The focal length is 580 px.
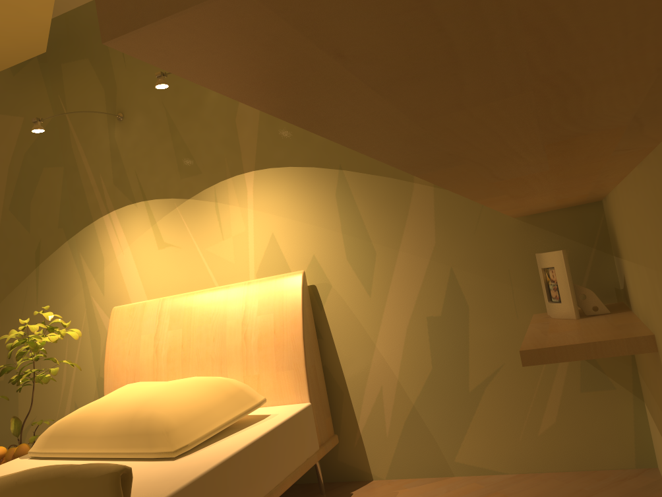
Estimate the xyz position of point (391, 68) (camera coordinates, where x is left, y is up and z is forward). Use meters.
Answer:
(-0.03, 0.10, 0.32)

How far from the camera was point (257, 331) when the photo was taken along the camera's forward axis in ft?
7.87

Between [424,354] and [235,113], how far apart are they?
1.32 m

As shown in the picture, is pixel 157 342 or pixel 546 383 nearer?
pixel 546 383

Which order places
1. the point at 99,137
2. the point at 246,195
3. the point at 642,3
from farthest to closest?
the point at 99,137
the point at 246,195
the point at 642,3

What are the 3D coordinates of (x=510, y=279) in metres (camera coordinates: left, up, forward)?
(-0.67, -0.12, 2.17)

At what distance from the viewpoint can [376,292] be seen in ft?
7.77

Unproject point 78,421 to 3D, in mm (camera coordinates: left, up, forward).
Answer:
(899, -614, 2078)

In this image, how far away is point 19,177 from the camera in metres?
3.08

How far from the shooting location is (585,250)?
81.8 inches

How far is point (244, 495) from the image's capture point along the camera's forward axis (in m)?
1.72

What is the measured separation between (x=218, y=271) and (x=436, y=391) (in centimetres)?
109

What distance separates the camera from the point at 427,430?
2.30 meters

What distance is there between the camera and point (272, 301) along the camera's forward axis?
2.42 m

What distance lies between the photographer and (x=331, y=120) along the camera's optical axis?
40cm

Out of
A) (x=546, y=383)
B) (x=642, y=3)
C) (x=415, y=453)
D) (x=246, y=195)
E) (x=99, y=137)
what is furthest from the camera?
(x=99, y=137)

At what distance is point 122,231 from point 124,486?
1769 millimetres

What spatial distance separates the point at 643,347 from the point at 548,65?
3.92 feet

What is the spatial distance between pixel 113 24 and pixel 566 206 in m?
1.99

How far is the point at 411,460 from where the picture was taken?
7.63 feet

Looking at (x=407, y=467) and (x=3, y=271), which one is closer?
(x=407, y=467)

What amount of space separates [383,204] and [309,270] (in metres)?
0.42

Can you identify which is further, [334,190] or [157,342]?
[157,342]
